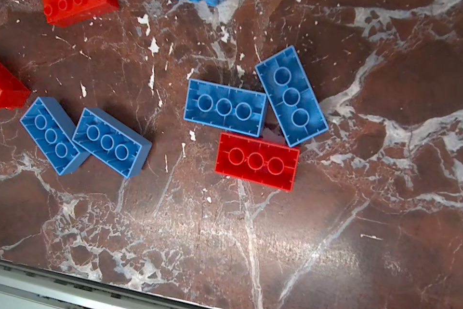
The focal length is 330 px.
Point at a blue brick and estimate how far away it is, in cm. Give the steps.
Location: (281, 72)
Edge pixels: (273, 56), (309, 138)
Apparent size = √((309 - 273)² + (138 - 56)²) = 90 px
Real size ≈ 6.5 cm
Distance from the camera = focal length × real size / apparent size = 330 × 6.5 / 90 = 23.8 cm
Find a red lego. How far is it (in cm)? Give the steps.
Location: (255, 160)
Edge pixels: (217, 152), (296, 170)
Apparent size = √((296 - 217)² + (170 - 152)²) = 81 px
Real size ≈ 6.4 cm
Distance from the camera = focal length × real size / apparent size = 330 × 6.4 / 81 = 26.1 cm
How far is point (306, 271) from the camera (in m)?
0.28
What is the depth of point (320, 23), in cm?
25.5
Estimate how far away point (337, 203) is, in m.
0.27
